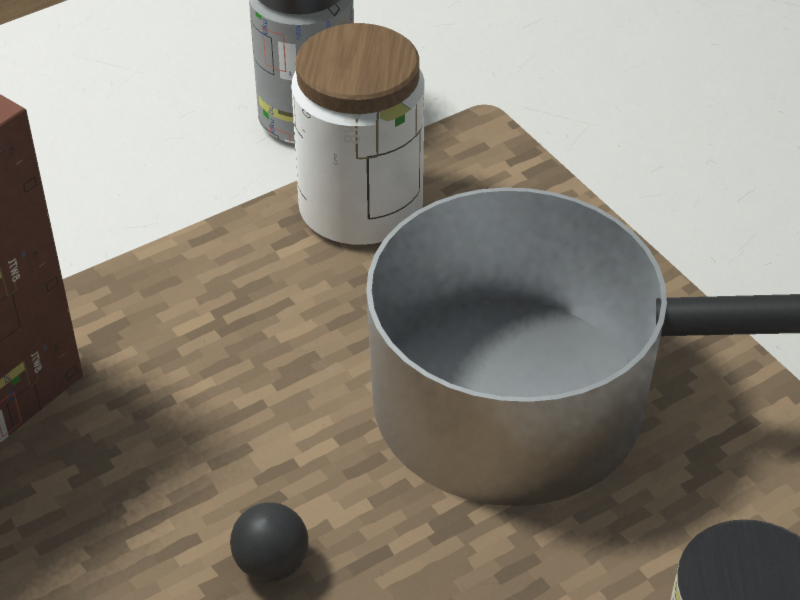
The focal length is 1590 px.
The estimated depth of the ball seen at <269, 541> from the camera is 85.0 cm.
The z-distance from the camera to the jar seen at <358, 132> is 98.8 cm.
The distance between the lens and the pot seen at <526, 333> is 100.4 cm.
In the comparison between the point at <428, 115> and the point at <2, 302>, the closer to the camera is the point at <2, 302>.
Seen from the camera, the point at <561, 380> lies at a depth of 97.7 cm.
